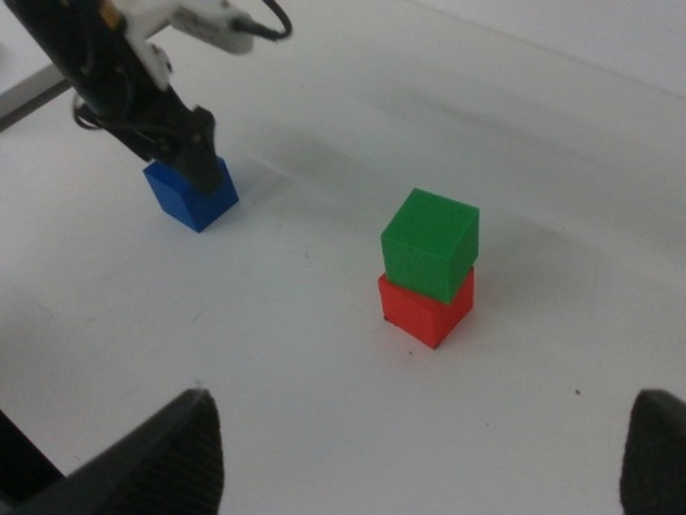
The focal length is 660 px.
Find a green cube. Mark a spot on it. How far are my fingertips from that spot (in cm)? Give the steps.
Where the fingertips would meet: pixel (423, 440), depth ~ 11.9 cm
Green cube: pixel (430, 236), depth ~ 42.8 cm
Ahead = object depth - fingertip depth = 42.8 - 11.9 = 30.9 cm
Right of the fingertips ~ 2.2 cm
Down from the fingertips ~ -4.9 cm
Straight-line distance = sqrt(ahead**2 + right**2 + down**2) = sqrt(30.9**2 + 2.2**2 + (-4.9)**2) = 31.4 cm
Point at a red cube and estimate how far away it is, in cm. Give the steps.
Pixel: (426, 317)
Edge pixels: (385, 312), (471, 307)
Span in the image = sqrt((471 - 385)**2 + (312 - 307)**2) = 86 px
Physical span ~ 6.6 cm
Depth = focal length * physical span / span in the image = 660 * 6.6 / 86 = 50.7 cm
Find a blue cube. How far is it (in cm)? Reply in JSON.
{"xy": [195, 206], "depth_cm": 56.5}
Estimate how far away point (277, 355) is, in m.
0.502
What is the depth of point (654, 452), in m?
0.107
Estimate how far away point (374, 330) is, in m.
0.508
